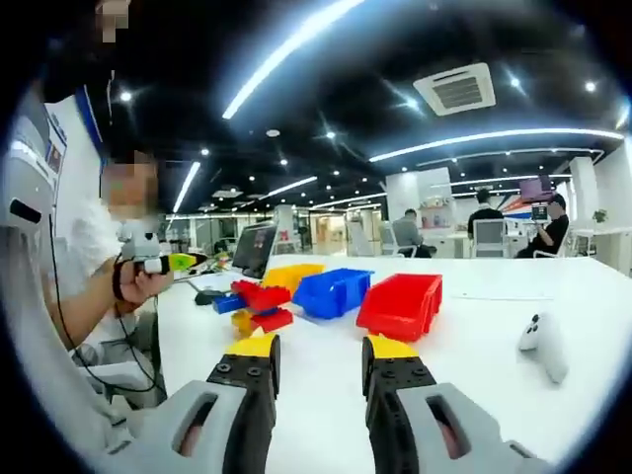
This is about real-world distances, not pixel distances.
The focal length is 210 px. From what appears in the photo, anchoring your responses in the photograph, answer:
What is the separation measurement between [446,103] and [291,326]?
2.869 metres

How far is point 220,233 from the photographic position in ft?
16.857

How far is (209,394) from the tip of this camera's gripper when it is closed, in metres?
0.094

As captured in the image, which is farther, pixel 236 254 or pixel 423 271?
pixel 236 254

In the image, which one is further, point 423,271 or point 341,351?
point 423,271

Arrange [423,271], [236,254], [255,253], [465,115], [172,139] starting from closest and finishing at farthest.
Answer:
[423,271], [255,253], [236,254], [465,115], [172,139]

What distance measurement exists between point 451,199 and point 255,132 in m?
3.811

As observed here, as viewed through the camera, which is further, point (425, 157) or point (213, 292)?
point (425, 157)

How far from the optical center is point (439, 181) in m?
3.600

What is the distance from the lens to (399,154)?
164.98 inches

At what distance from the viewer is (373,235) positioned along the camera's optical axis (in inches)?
207.45

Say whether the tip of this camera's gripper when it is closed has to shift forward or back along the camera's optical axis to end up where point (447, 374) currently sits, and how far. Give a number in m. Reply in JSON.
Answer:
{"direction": "forward", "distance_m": 0.052}

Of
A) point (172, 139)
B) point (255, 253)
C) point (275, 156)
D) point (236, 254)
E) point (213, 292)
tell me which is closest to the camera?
point (213, 292)

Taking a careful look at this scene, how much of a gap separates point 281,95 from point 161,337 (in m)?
2.913

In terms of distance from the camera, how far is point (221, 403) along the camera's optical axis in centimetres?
4.3

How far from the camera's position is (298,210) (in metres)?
5.406

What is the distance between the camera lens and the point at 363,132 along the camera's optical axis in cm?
331.3

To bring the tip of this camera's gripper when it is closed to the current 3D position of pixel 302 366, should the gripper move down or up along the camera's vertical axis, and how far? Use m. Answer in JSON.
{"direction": "down", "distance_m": 0.122}

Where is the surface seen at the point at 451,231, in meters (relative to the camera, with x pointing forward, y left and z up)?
(3.374, -2.471, 0.142)

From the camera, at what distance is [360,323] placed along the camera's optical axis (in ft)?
1.056

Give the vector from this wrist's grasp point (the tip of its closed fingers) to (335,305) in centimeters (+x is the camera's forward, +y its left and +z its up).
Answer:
(28.5, -1.9, -8.1)

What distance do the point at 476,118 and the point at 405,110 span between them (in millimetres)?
1283

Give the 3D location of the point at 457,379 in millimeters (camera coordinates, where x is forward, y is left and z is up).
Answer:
(164, -163, -167)

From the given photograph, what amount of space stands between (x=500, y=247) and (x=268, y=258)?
2.612 m

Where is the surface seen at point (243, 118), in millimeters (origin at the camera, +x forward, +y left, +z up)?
(2649, 1181, 1856)

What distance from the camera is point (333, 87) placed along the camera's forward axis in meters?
2.164

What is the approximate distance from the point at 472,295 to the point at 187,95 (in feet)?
10.533
